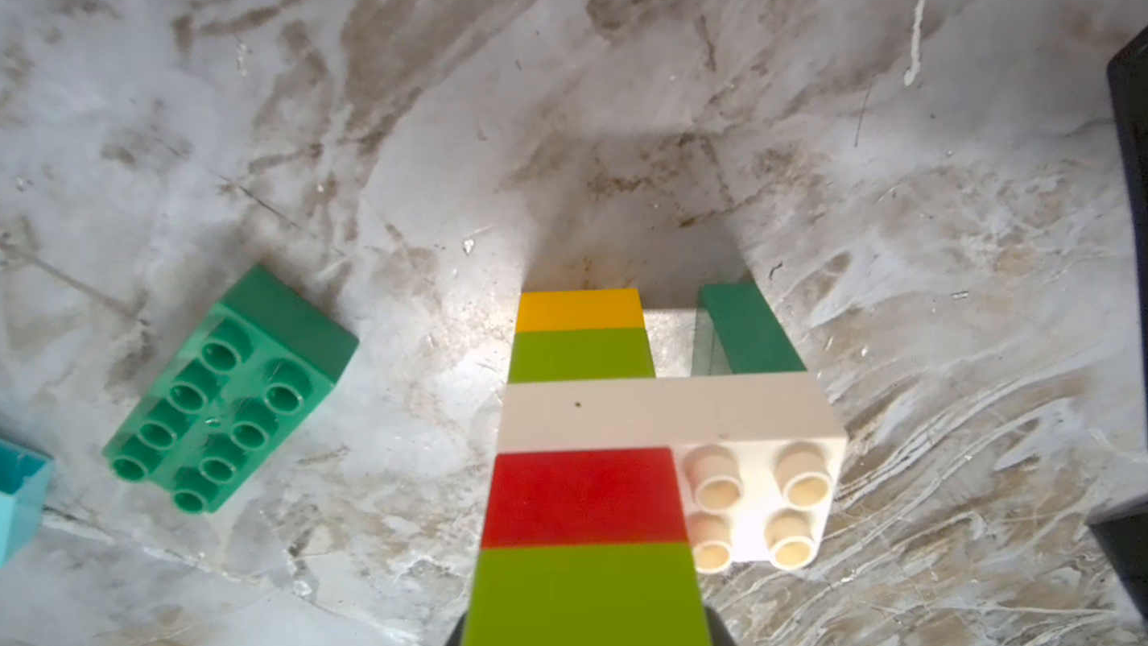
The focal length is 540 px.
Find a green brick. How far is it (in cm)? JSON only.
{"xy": [249, 375], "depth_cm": 13.3}
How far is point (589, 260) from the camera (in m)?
0.141
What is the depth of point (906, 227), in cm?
13.9
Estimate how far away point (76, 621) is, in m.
0.211
